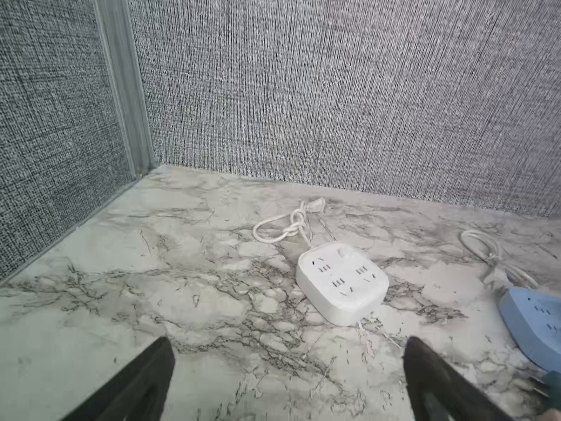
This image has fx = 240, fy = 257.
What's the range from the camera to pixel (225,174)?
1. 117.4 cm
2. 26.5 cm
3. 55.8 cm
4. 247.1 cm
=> 3.
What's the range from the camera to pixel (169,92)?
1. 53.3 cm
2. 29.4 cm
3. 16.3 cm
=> 1.
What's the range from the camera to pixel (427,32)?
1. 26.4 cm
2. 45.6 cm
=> 2.
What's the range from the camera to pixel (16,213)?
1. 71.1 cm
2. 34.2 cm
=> 2.
